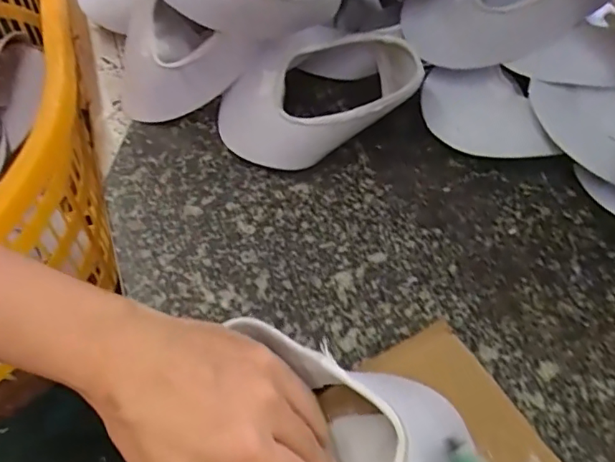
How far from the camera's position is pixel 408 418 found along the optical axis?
274 mm

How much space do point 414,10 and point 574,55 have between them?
130mm

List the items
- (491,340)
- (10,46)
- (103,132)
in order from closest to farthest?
(491,340), (103,132), (10,46)

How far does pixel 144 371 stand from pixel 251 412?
4.9 cm

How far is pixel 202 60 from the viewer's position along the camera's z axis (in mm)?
407

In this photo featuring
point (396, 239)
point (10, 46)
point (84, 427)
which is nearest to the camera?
point (396, 239)

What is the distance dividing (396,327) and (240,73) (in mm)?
244

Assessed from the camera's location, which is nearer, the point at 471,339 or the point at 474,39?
the point at 471,339

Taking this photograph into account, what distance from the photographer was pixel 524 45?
381 mm

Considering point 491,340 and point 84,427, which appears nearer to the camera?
point 491,340

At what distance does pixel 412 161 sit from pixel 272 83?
0.418ft

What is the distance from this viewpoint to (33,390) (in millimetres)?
542

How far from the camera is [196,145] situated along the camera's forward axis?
1.387ft

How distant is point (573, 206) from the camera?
15.19 inches

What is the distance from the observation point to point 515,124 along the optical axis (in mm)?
397

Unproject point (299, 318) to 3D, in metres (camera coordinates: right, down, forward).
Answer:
(-0.005, 0.057, 0.339)

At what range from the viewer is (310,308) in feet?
1.12

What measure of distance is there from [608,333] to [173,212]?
1.014 ft

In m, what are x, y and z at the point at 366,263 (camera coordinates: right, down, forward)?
(0.041, 0.023, 0.359)

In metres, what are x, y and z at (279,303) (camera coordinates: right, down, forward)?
(-0.019, 0.048, 0.344)

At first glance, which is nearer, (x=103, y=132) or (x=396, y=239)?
(x=396, y=239)

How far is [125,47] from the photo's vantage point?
0.51 meters

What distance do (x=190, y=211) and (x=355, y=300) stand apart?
0.464ft
